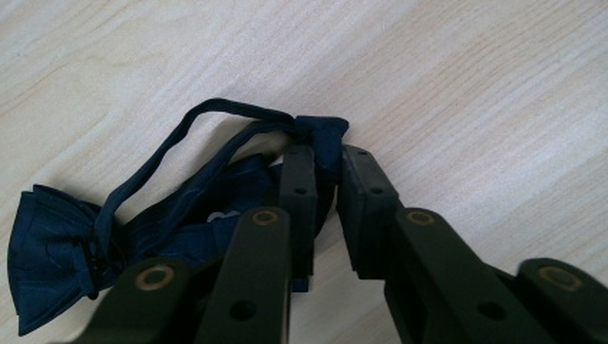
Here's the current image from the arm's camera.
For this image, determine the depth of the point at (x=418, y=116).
Maybe 114 mm.

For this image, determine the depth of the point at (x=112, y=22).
Maybe 125 mm.

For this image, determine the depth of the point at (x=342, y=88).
Maybe 116 mm.

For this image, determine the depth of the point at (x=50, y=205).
Maybe 122 mm.

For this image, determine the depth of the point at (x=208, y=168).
Maybe 100 mm.

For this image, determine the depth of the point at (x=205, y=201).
Maybe 101 mm.

